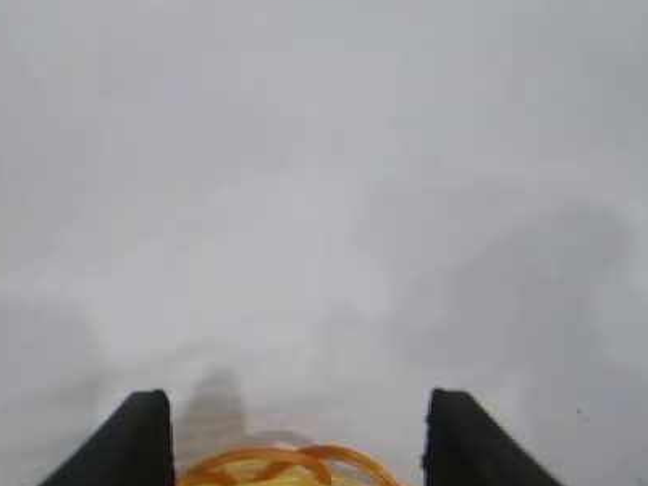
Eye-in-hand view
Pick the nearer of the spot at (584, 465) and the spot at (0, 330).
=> spot at (0, 330)
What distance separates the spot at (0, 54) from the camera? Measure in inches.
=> 10.4
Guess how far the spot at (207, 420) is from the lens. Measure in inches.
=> 10.1
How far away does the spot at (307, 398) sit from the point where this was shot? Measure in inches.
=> 10.5
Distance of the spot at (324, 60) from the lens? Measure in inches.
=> 11.6
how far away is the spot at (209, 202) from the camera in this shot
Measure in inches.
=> 10.7
